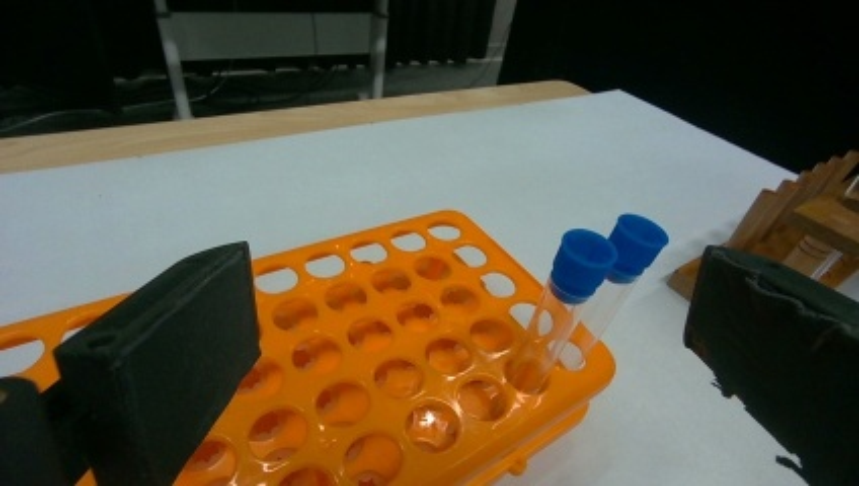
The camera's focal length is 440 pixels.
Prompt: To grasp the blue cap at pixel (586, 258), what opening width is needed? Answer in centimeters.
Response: 1.5cm

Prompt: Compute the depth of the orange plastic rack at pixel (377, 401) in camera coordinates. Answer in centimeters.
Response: 15.3cm

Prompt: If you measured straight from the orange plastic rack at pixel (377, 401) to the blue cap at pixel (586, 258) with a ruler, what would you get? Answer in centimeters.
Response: 8.6cm

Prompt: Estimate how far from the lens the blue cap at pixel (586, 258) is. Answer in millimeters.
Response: 128mm

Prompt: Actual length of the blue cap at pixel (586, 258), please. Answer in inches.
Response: 0.9in

